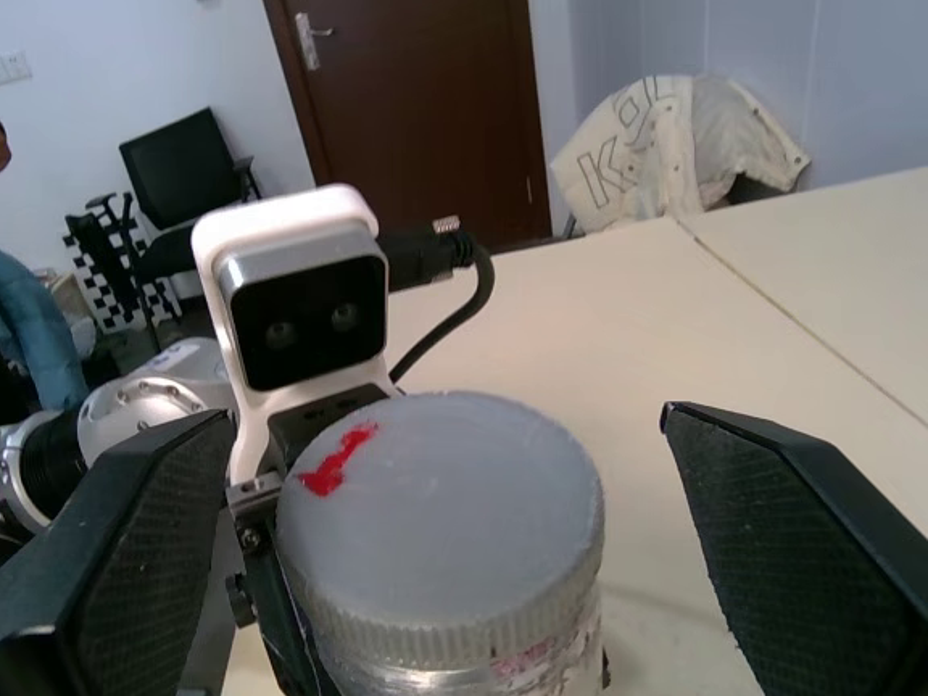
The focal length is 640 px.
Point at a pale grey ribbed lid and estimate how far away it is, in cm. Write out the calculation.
Pixel: (439, 519)
Opposite edges: (277, 531), (601, 531)
Span in pixels = 601 - 277 = 324 px
Real span ≈ 4.5 cm
Distance = focal length × real span / span in pixels = 640 × 4.5 / 324 = 8.9 cm
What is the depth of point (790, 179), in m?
1.045
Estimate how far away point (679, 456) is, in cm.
9.9
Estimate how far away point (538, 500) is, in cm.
8.8
